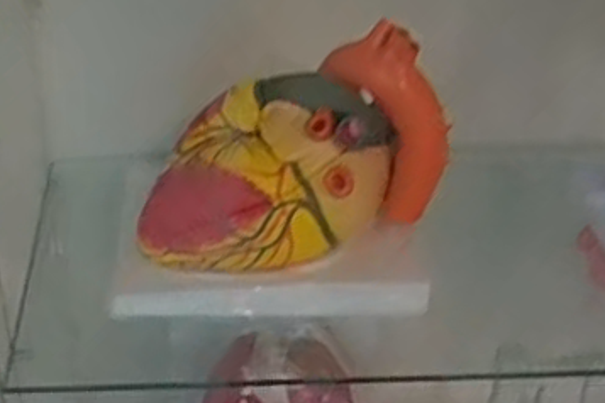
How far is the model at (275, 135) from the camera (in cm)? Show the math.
Endpoints: (136, 239), (442, 105)
True size ≈ 29.3 cm
Size in the image = √((442 − 136)² + (239 − 105)²) = 334 px
Focal length ≈ 970 px
Distance = focal length × true size ÷ size in the image = 970 × 29.3 ÷ 334 = 85.1 cm
